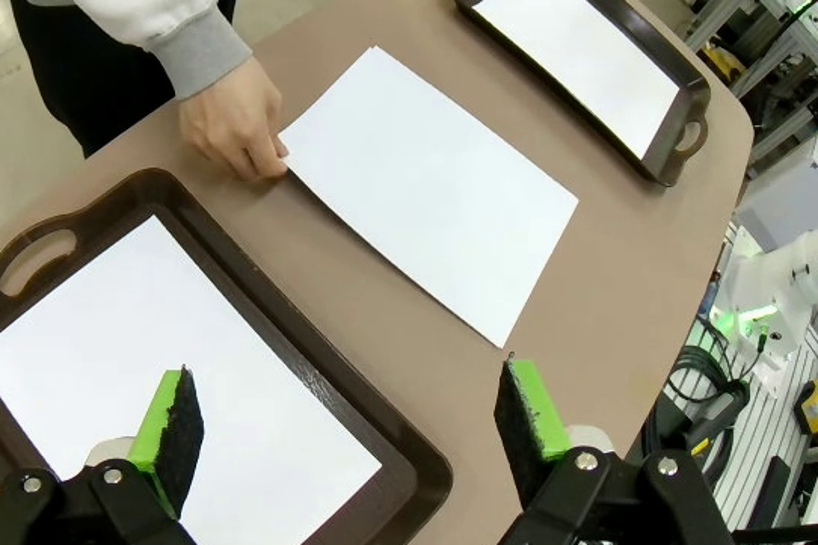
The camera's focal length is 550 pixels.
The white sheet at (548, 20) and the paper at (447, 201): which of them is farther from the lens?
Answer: white sheet
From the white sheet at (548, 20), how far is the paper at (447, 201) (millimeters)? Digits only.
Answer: 356
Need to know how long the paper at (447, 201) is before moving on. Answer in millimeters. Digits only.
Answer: 297
